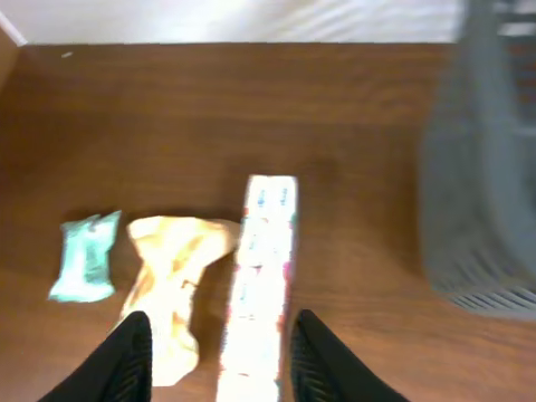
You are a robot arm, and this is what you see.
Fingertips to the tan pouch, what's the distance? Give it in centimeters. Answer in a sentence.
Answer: I estimate 35.5 cm.
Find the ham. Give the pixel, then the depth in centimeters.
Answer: I can't see the ham here.
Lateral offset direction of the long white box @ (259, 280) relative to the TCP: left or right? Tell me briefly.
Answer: The long white box @ (259, 280)? right.
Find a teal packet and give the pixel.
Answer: (87, 257)
